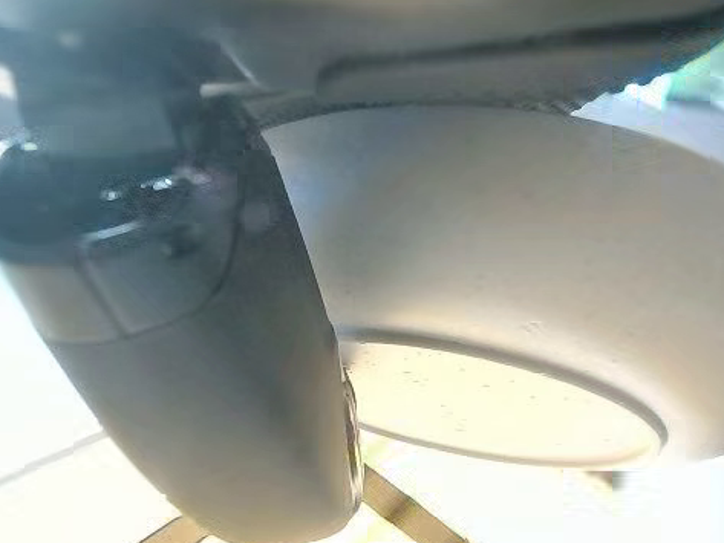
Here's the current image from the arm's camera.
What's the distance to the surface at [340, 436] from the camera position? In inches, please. 3.7 inches
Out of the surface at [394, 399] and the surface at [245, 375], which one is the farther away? The surface at [394, 399]
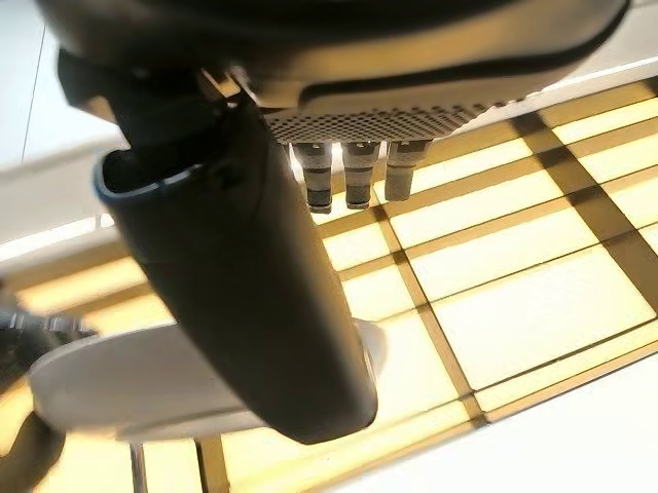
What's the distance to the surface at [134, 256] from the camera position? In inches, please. 2.7 inches
